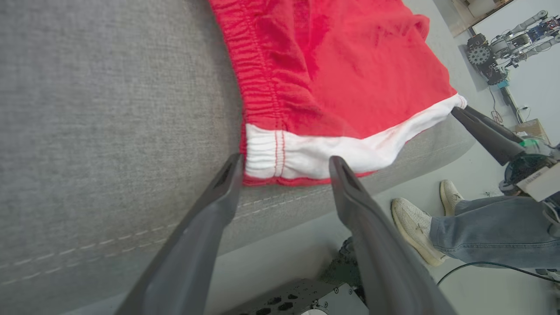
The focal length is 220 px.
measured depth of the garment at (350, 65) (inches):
6.5
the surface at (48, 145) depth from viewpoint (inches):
2.8
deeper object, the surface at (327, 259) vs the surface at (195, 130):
surface at (327, 259)
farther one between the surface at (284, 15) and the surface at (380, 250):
surface at (284, 15)
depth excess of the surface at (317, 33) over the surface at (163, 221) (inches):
2.1
